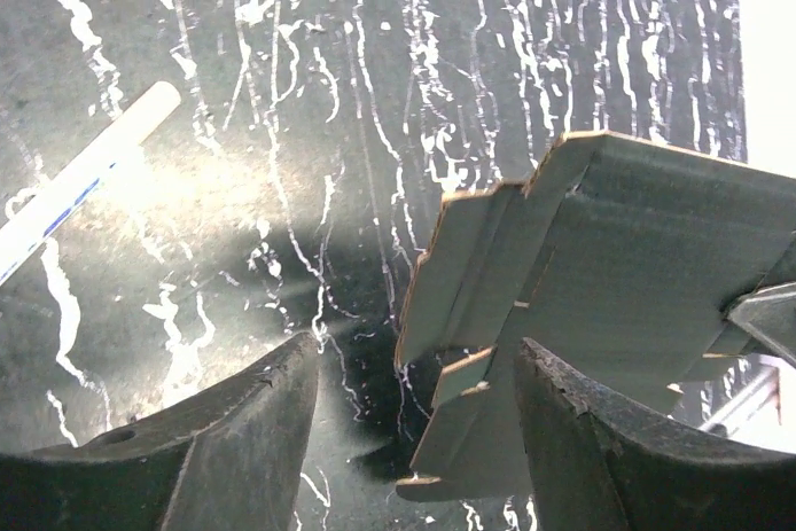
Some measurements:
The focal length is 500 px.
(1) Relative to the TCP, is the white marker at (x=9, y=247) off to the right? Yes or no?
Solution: no
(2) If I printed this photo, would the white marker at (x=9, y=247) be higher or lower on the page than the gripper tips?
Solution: higher
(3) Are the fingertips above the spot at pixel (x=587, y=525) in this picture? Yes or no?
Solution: yes
